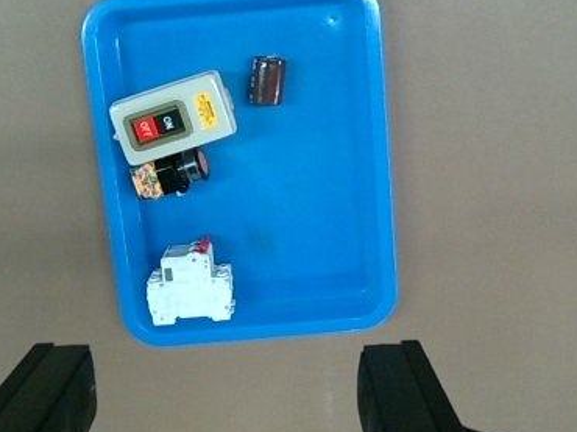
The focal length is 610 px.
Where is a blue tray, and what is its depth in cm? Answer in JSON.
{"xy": [370, 158], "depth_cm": 55.8}
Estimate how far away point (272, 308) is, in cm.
59.5
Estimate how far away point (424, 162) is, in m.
0.579
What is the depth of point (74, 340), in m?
0.615
